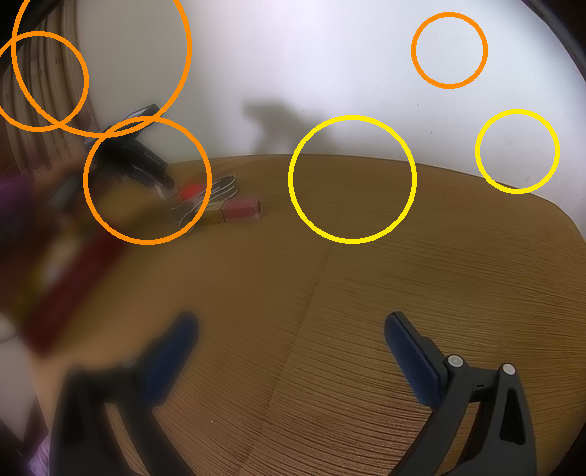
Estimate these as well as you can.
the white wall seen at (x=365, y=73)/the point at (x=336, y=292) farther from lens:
the white wall seen at (x=365, y=73)
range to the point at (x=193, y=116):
17.4 inches
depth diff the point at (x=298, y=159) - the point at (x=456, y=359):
13.2 inches
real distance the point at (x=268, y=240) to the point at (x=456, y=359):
8.1 inches
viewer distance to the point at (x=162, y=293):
7.9 inches
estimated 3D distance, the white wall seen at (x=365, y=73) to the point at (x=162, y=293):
16.3 inches
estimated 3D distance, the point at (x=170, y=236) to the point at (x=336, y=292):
9.1 inches
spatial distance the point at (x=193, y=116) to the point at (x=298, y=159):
11.9 inches
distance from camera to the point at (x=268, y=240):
9.4 inches
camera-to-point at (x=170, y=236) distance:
10.9 inches
